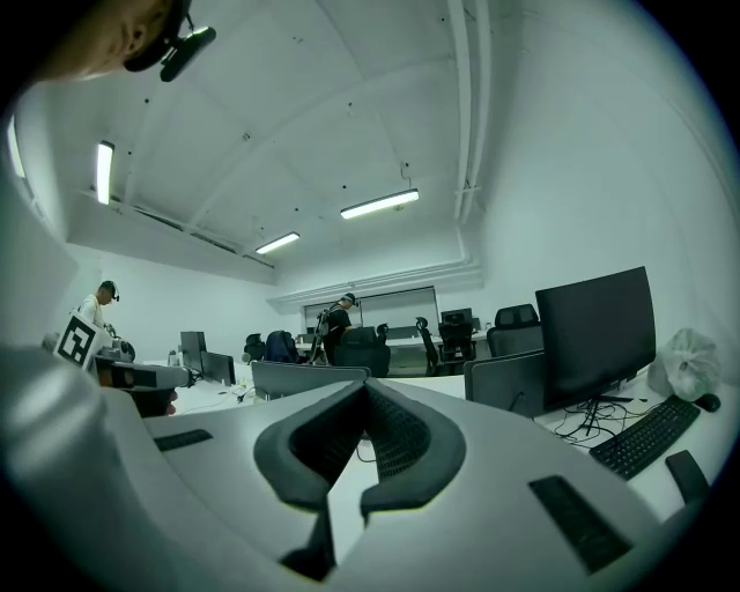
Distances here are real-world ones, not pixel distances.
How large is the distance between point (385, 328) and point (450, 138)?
2916mm

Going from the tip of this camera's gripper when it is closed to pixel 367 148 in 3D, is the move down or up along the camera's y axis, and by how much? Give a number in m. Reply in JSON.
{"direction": "up", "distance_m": 2.015}

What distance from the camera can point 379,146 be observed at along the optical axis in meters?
1.97

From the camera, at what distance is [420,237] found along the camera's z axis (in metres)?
3.42

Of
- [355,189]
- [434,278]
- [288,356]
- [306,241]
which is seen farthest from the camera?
[306,241]

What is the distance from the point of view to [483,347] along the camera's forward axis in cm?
278.5

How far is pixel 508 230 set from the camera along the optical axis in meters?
1.80

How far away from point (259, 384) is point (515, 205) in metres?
2.84

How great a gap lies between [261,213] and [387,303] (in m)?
3.28

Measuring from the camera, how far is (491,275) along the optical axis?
2.64 meters

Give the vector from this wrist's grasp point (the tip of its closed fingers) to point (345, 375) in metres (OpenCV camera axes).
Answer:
(-0.090, 0.309, 0.596)

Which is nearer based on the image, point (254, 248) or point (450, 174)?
point (450, 174)

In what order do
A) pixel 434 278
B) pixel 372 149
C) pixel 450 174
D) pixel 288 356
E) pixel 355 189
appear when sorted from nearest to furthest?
pixel 288 356 → pixel 372 149 → pixel 450 174 → pixel 355 189 → pixel 434 278

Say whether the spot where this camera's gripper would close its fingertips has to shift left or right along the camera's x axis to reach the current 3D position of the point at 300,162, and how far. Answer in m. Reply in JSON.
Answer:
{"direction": "left", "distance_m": 0.967}

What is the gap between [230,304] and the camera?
341.0 centimetres

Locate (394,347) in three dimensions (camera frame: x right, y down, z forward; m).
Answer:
(0.506, 1.051, 3.137)

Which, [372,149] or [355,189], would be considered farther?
[355,189]

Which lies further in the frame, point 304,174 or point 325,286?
point 325,286

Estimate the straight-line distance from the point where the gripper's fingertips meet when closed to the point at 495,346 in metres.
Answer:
1.62

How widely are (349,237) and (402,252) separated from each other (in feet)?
4.47

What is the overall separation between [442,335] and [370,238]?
2540 mm

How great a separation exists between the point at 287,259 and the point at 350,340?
13.894ft

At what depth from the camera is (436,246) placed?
10.763 feet

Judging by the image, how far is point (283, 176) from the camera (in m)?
2.27

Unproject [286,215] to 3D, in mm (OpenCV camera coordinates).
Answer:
(-1648, -1529, 3182)

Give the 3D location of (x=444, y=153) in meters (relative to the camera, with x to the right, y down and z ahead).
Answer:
(1.119, -2.008, 2.024)

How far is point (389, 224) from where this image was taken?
3.66 m
